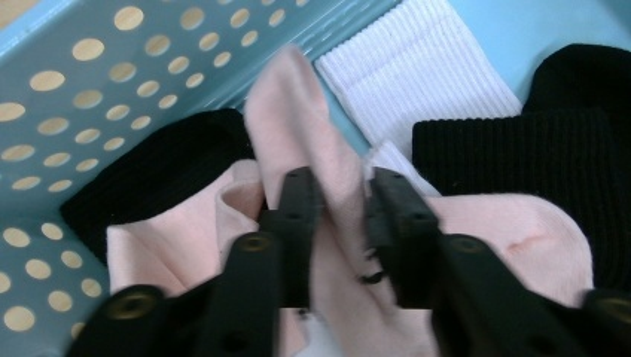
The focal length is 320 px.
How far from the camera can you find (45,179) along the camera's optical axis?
0.428 feet

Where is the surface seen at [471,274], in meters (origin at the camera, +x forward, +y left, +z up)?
(0.060, -0.029, -0.018)

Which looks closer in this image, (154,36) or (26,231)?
(154,36)

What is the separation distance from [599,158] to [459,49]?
74mm

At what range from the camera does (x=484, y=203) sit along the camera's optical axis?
0.092 metres

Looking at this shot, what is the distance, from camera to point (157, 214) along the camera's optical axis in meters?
0.152

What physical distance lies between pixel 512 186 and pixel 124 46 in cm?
14.3

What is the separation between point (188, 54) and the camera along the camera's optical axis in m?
0.123

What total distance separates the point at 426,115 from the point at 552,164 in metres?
0.055

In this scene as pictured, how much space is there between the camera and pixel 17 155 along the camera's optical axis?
0.111 metres

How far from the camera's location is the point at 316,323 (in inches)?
5.48

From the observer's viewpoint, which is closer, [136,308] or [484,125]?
[136,308]

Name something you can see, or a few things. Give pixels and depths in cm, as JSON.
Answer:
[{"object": "basket wall", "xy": [81, 73], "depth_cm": 10.0}, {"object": "white ribbed sock", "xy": [424, 79], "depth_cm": 15.3}, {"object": "pale pink sock", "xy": [316, 149], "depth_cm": 10.2}, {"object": "black sock", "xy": [514, 159], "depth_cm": 12.1}]

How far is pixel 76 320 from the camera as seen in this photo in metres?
0.123

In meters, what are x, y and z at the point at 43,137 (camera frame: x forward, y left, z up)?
(0.112, 0.095, 0.014)

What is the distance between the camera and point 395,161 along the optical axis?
9.9 centimetres

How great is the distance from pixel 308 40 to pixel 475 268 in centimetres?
13.0

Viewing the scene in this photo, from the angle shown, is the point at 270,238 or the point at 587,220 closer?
the point at 270,238
